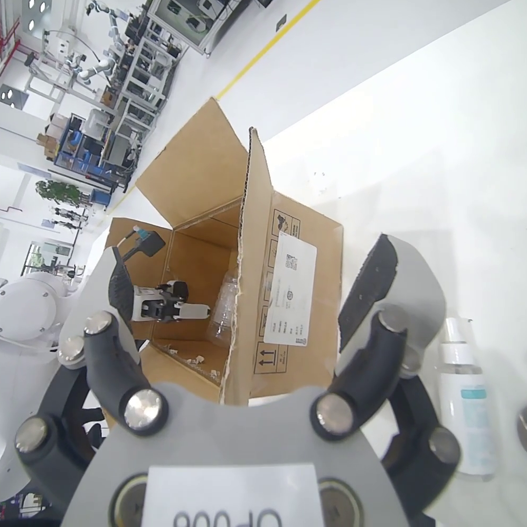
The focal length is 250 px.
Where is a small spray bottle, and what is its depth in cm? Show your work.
Position in the image: (464, 411)
Edges: (449, 318), (475, 479)
Span in the image = √((475 - 449)² + (479 - 318)²) = 163 px
Physical span ≈ 15.3 cm
Depth = focal length × physical span / span in the image = 250 × 15.3 / 163 = 23.5 cm
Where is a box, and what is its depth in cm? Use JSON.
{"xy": [225, 212], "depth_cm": 40.3}
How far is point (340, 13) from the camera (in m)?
1.517
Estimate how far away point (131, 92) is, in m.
4.805
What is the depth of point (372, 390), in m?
0.064
